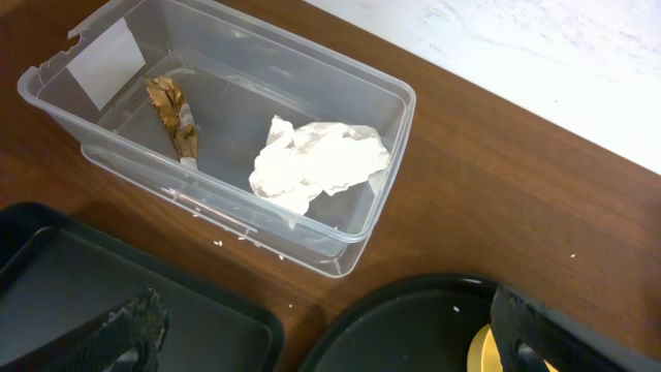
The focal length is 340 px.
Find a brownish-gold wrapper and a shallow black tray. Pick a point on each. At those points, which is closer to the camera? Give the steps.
Brownish-gold wrapper: at (166, 94), depth: about 38.7 cm
Shallow black tray: at (72, 272), depth: about 30.9 cm
Compare the depths: 30.9 < 38.7
Closer: shallow black tray
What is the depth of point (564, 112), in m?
0.498
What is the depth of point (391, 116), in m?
0.376
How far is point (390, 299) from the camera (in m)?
0.348
